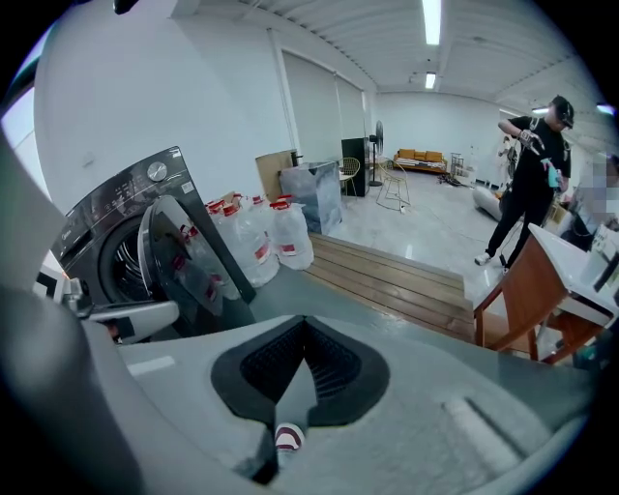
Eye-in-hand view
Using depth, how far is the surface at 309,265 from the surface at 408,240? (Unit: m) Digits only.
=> 1.16
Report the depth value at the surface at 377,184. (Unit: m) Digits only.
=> 3.03
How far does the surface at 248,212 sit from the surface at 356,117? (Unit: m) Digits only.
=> 4.10
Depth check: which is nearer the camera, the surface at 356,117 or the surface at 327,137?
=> surface at 327,137
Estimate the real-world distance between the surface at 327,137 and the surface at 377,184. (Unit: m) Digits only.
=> 1.55
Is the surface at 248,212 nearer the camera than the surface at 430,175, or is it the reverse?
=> surface at 248,212
